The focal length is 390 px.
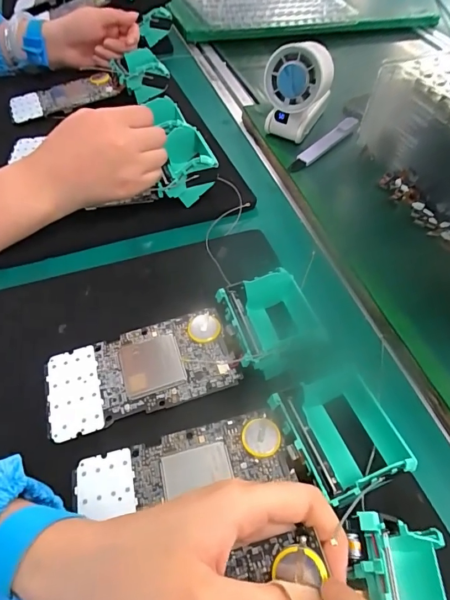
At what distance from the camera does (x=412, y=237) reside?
39.2 centimetres

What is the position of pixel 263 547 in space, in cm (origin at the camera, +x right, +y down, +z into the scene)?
(1.8, 11.6, 18.3)

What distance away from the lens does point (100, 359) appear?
11.17 inches

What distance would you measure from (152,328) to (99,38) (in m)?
0.457

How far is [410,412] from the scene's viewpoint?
0.288m

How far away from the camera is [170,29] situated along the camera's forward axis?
2.156ft

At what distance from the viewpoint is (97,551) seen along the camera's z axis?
163mm

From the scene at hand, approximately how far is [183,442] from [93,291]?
0.151 metres

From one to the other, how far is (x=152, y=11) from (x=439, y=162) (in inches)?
20.26

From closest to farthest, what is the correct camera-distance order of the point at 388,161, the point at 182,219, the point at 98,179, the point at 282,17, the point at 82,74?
the point at 98,179, the point at 182,219, the point at 388,161, the point at 82,74, the point at 282,17

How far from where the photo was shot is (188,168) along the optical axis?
0.364 m

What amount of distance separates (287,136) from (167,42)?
340 mm

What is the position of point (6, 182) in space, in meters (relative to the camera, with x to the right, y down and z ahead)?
(-0.183, -0.098, 0.327)

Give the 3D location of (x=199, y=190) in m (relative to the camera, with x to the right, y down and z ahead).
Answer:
(-0.025, -0.108, 0.384)

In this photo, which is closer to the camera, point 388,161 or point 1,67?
point 388,161

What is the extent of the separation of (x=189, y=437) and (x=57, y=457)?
84 millimetres

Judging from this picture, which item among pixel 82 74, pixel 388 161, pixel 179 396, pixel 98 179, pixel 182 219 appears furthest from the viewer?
pixel 82 74

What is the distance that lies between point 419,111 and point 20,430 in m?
0.459

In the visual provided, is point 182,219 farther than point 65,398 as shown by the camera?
Yes

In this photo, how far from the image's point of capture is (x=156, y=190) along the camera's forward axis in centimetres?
36.9

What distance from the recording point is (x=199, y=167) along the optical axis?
368 mm

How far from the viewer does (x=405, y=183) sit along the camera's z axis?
41.2cm
